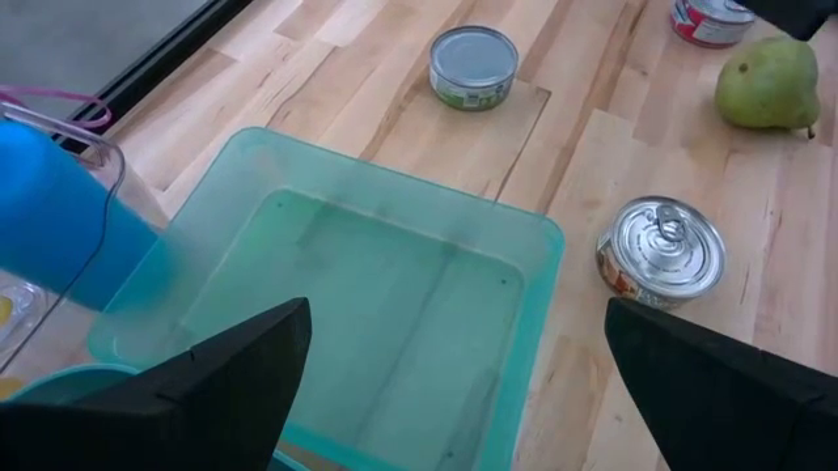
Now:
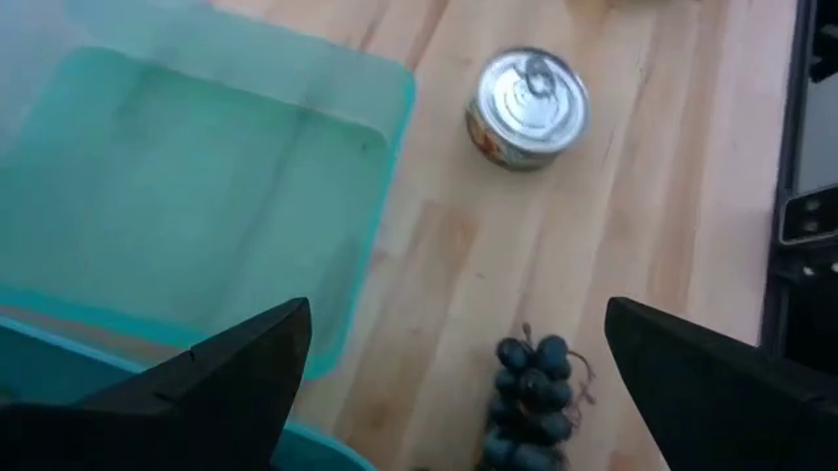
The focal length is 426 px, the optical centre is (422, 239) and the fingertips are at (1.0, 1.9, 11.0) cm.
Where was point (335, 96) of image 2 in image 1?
[477, 236]
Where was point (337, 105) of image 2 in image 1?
[479, 244]
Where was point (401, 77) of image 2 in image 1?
[548, 230]
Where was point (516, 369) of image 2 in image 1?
out of view
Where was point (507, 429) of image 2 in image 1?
out of view
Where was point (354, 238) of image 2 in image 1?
[493, 367]
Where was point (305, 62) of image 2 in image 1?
[450, 208]
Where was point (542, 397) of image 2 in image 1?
out of view
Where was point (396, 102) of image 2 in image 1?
[536, 247]
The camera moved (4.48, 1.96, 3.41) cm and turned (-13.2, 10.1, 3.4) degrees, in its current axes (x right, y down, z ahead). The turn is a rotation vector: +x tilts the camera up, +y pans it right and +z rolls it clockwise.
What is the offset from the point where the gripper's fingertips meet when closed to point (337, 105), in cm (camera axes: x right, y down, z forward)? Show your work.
Match in image 1: (479, 244)
Lens distortion: small
With the camera's turn undone = (479, 244) rotated by (13.2, -10.1, -3.4) degrees = (401, 143)
Shift in x = 401 − 337 = 64 px
Pixels from centre = 401 − 422 = -21 px
Depth = (focal length × move right − pixels from centre × move ahead) ÷ shift = (426 × 4.48 − (-21) × 3.41) ÷ 64 = (1908.48 − (-71.61)) ÷ 64 = 1980.09 ÷ 64 = 30.9 cm
Right of the camera ≈ -6.3 cm
Down from the camera ≈ -9.8 cm
Offset = (right, down, depth) − fingertips = (-6.3, -9.8, 30.9) − (1.0, 1.9, 11.0) = (-7.3, -11.7, 19.9) cm
Would closing now pinch that exact spot? no
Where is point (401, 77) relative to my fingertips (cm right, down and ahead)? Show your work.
Match in image 1: (548, 230)
Lens distortion: small
With the camera's turn undone = (548, 230) rotated by (13.2, -10.1, -3.4) degrees = (468, 126)
Shift in x = 468 − 401 = 67 px
Pixels from centre = 468 − 422 = 46 px
Depth = (focal length × move right − pixels from centre × move ahead) ÷ shift = (426 × 4.48 − 46 × 3.41) ÷ 67 = (1908.48 − 156.86) ÷ 67 = 1751.62 ÷ 67 = 26.1 cm
Right of the camera = (x − centre x) × depth ÷ focal length = (401 − 422) × 26.1 ÷ 426 = -1.3 cm
Down from the camera = (y − centre y) × depth ÷ focal length = (77 − 239) × 26.1 ÷ 426 = -9.9 cm
Offset = (right, down, depth) − fingertips = (-1.3, -9.9, 26.1) − (1.0, 1.9, 11.0) = (-2.3, -11.8, 15.1) cm
Would closing now pinch that exact spot? no
